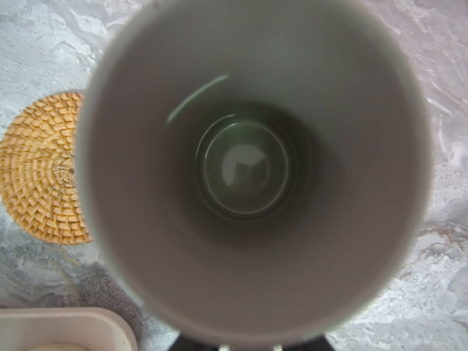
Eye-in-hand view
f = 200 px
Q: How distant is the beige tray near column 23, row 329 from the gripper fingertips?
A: About 18.6 cm.
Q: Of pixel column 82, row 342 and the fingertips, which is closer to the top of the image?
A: The fingertips.
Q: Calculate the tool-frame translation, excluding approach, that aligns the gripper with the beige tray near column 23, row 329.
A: Left 16.8 cm, down 7.8 cm.
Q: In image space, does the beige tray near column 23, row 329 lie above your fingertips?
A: No.
